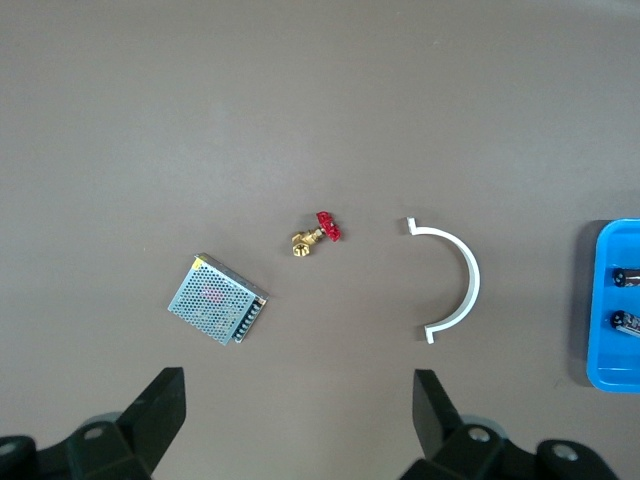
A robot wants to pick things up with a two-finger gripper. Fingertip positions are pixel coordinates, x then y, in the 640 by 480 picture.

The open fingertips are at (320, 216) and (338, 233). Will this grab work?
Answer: No

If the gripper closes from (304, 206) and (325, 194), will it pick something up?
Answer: No

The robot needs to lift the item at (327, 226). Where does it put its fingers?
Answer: [[318, 231], [340, 218]]

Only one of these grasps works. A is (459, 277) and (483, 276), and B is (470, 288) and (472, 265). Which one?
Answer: A

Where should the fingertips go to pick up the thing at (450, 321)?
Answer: [[461, 271], [481, 268]]

